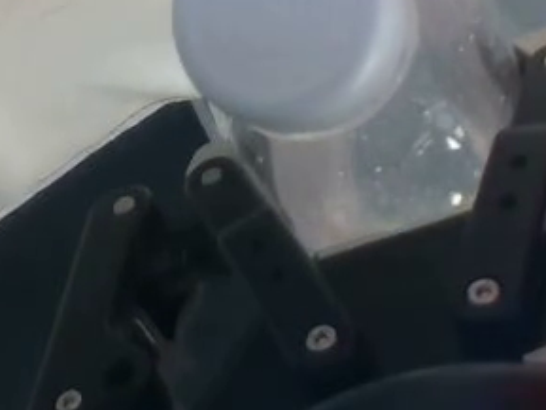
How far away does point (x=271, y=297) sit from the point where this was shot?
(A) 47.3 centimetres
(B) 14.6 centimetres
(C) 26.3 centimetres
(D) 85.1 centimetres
B
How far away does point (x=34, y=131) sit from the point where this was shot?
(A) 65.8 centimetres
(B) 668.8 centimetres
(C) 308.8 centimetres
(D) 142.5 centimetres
A
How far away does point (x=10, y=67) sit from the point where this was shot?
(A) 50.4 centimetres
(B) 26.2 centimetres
A
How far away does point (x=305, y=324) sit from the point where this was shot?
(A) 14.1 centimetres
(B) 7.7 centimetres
A
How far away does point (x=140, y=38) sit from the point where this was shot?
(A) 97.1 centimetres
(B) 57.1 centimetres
B
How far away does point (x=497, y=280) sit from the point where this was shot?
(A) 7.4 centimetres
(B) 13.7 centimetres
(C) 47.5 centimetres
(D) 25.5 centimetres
B
